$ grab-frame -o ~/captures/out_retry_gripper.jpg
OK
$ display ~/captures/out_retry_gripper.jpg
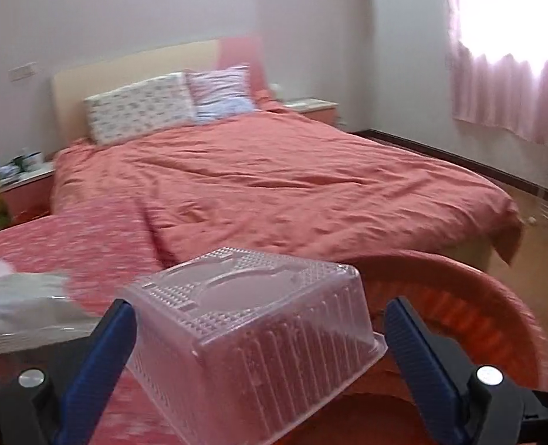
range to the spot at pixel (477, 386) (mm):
64
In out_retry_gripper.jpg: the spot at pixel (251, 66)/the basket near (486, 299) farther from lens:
spot at pixel (251, 66)
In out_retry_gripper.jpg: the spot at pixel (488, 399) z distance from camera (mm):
60
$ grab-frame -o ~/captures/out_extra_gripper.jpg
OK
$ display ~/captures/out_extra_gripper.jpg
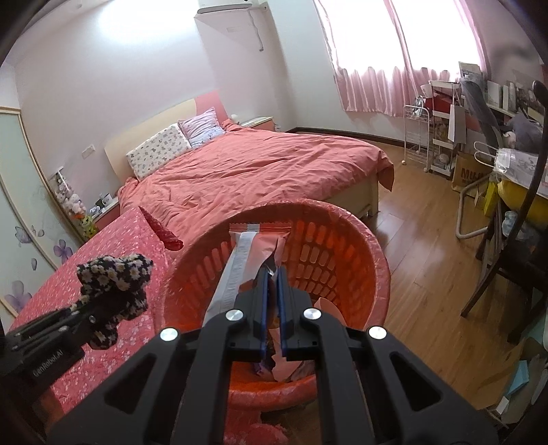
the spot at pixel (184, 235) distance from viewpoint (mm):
768
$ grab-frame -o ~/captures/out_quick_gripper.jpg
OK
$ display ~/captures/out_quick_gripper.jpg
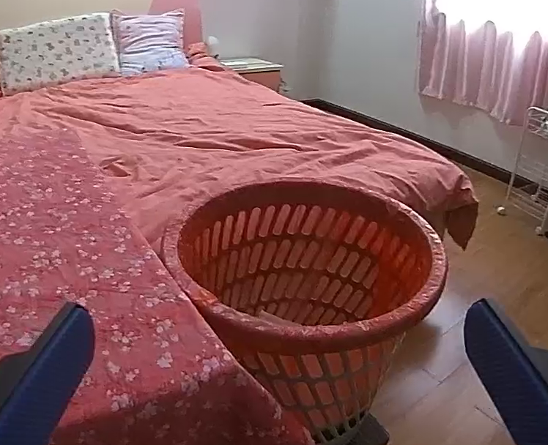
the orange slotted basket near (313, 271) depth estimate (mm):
600
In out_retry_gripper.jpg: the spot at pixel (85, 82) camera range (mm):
1998
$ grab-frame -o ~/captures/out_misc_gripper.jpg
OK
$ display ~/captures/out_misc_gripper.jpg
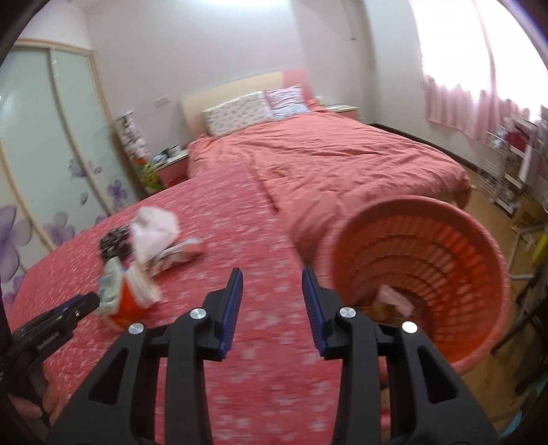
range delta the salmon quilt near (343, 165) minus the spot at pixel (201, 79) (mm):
-903
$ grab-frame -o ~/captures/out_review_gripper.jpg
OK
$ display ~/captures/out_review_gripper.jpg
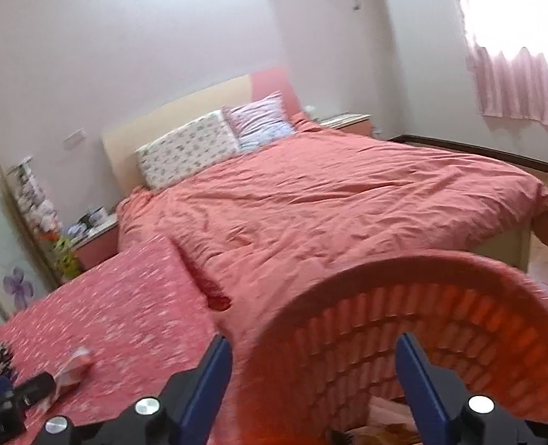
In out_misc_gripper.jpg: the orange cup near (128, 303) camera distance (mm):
190
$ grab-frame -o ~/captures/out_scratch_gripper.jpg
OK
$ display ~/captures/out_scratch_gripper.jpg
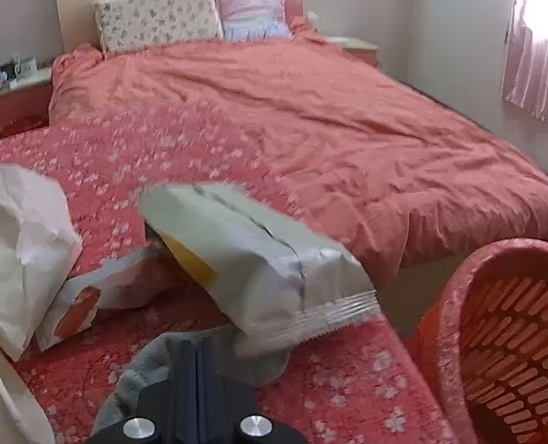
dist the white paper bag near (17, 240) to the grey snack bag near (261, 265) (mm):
130
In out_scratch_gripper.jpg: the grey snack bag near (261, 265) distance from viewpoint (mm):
135
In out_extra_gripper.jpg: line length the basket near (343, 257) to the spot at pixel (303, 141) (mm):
1106
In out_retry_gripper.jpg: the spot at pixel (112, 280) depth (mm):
349
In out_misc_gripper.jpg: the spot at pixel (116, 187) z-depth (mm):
1697
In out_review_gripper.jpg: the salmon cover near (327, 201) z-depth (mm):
1131
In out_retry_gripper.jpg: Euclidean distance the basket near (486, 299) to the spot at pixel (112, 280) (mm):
377
